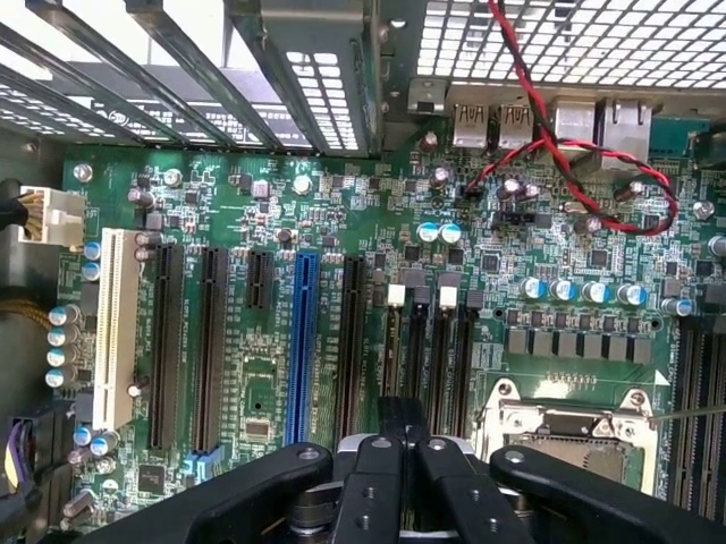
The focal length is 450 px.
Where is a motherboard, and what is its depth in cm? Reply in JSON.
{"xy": [258, 294], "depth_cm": 18.9}
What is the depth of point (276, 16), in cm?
8.5
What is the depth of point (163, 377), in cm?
19.6
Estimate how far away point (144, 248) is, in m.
0.190
